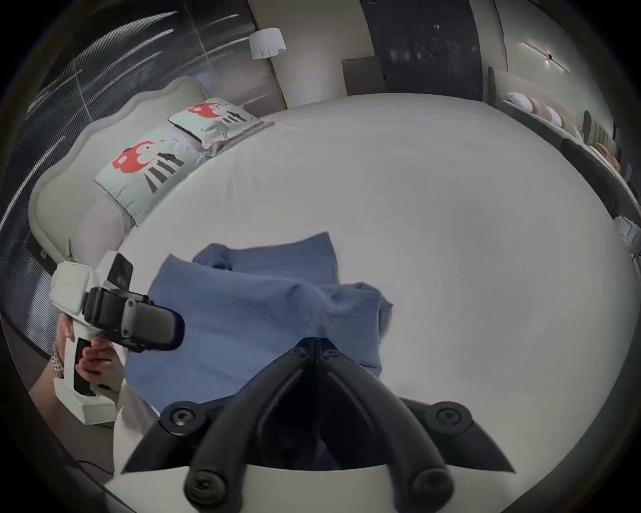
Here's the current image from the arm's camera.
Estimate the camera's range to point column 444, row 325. 115 mm
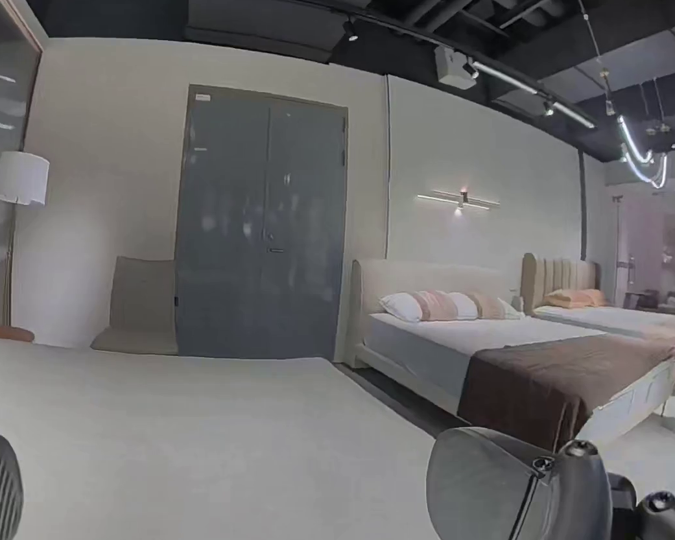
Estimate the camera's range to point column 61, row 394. 733 mm
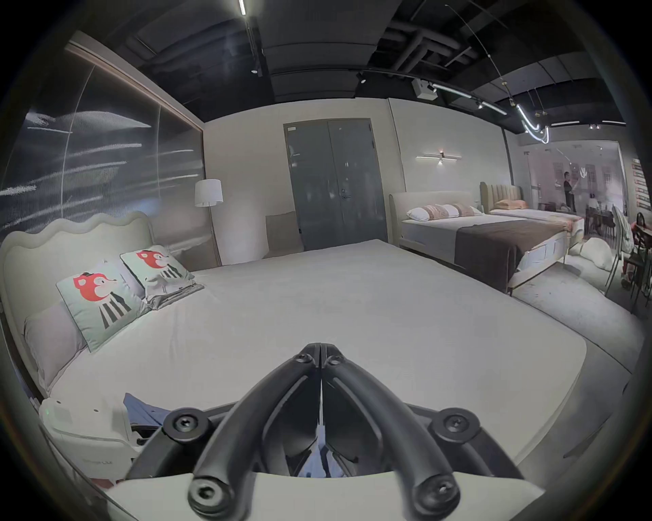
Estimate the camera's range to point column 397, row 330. 411 mm
